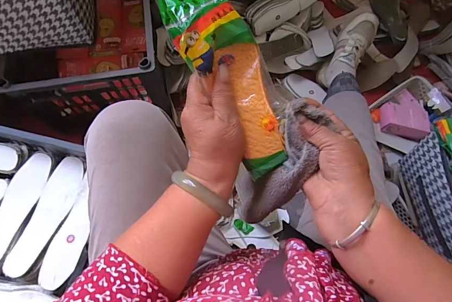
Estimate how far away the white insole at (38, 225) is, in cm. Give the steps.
Endpoints: (78, 158), (12, 278)
Real size ≈ 26.7 cm
Apparent size = √((78 - 12)² + (278 - 158)²) = 137 px
Focal length ≈ 300 px
Distance from the camera = focal length × real size / apparent size = 300 × 26.7 / 137 = 58.5 cm
